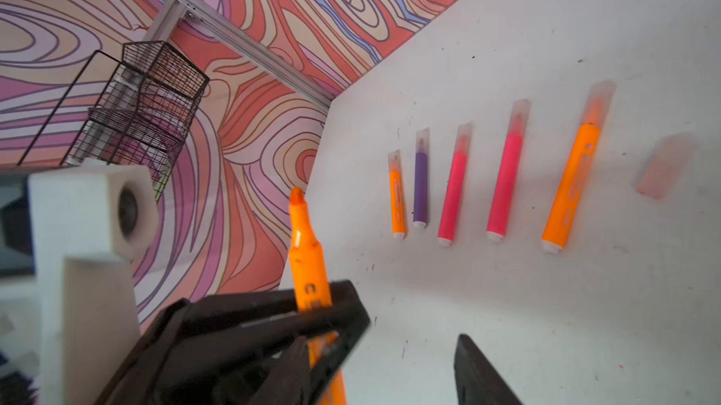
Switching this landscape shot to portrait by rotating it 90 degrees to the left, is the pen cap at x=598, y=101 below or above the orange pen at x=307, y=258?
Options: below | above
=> above
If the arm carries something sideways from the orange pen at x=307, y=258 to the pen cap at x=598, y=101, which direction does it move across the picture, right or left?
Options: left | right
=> right
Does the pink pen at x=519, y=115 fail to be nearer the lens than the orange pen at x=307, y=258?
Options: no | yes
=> yes
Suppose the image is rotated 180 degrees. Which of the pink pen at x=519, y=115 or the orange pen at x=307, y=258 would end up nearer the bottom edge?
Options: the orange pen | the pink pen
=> the pink pen
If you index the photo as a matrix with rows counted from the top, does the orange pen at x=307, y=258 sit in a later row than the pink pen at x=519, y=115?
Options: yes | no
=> yes
